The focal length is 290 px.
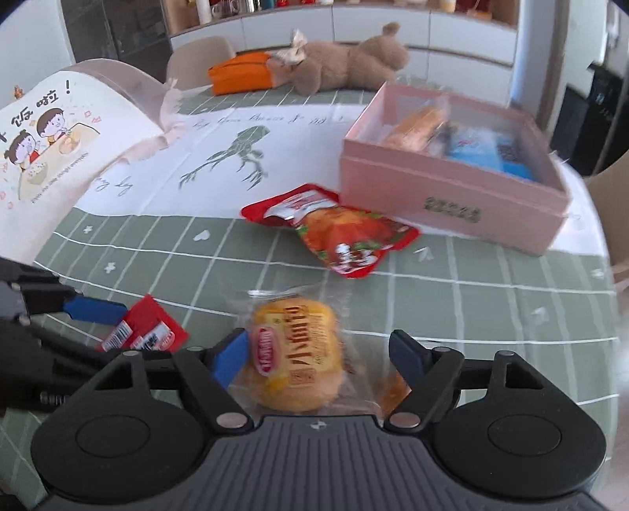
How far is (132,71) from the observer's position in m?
0.465

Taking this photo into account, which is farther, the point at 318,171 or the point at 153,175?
the point at 153,175

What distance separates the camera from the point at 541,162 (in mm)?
222

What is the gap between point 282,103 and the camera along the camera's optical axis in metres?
0.465

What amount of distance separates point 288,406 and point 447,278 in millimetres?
151

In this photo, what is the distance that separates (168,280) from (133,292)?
0.037 metres

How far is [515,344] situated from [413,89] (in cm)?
31.8

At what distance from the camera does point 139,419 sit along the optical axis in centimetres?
4.9

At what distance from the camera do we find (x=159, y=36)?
100.7 cm

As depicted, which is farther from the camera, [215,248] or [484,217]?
[215,248]

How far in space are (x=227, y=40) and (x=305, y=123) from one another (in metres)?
1.086

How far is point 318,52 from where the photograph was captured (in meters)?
0.429

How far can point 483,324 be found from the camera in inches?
7.08

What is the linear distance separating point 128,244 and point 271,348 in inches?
8.88

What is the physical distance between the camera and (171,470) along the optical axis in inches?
1.48

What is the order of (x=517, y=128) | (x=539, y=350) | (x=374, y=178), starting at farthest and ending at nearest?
1. (x=517, y=128)
2. (x=374, y=178)
3. (x=539, y=350)

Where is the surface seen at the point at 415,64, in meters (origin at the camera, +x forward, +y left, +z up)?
(1.023, -0.430, 0.882)

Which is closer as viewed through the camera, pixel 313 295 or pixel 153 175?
pixel 313 295

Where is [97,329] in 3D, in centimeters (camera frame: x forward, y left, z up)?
(19.6, 19.0, -5.6)

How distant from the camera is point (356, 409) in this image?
0.508 ft

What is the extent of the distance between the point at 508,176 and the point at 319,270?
0.163 meters

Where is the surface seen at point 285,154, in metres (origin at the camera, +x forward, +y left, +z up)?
(0.338, 0.040, 0.134)

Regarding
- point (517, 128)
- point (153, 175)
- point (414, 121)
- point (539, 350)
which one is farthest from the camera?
point (153, 175)
